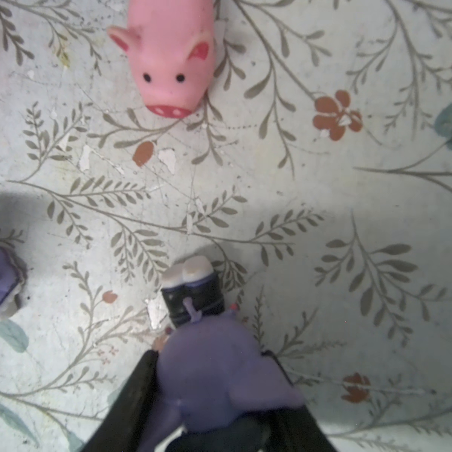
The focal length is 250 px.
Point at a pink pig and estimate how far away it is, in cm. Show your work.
Location: (167, 38)
Opposite edges: (128, 59), (215, 59)
Size in the image = 215 − 128 = 87 px
True size ≈ 2.9 cm
Distance from the camera = focal length × true size ÷ size in the image = 250 × 2.9 ÷ 87 = 8.3 cm
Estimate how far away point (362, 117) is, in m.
0.100
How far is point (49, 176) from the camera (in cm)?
11.1
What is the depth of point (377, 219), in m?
0.101
